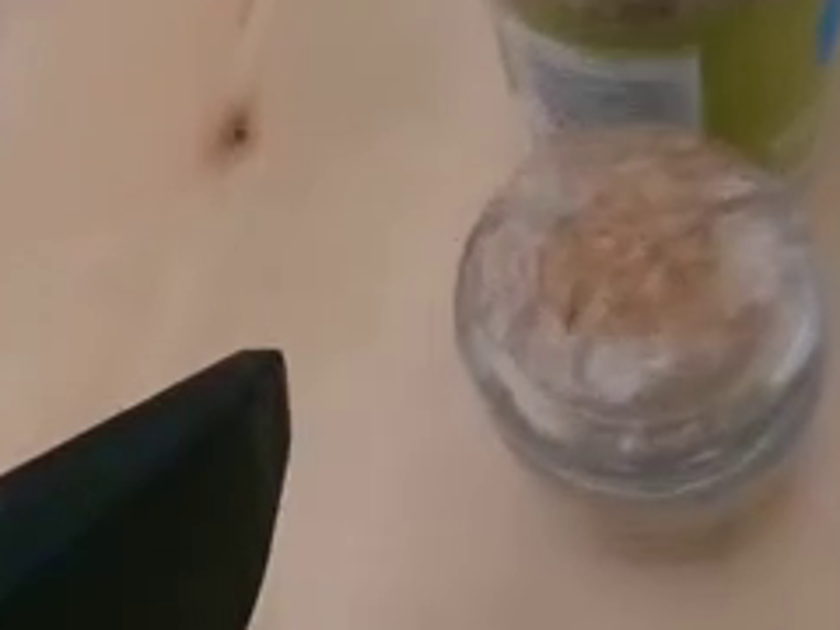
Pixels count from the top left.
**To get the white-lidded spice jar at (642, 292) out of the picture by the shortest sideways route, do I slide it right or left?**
right

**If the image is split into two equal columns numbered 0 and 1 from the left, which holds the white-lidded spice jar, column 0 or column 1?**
column 1

